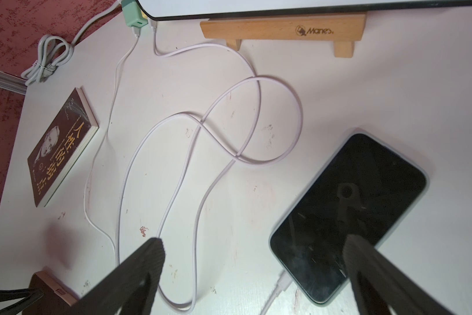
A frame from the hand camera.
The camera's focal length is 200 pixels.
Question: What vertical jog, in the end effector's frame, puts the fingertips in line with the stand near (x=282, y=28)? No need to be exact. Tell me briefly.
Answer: Looks like 4 in up.

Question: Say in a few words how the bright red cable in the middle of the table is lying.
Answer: The cable is white, lying in loops

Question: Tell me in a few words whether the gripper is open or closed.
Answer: It is open

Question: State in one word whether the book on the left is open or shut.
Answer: Shut

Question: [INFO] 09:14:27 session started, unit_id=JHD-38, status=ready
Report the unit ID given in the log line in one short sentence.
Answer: The unit ID is JHD-38.

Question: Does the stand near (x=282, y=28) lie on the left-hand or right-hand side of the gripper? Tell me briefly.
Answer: right

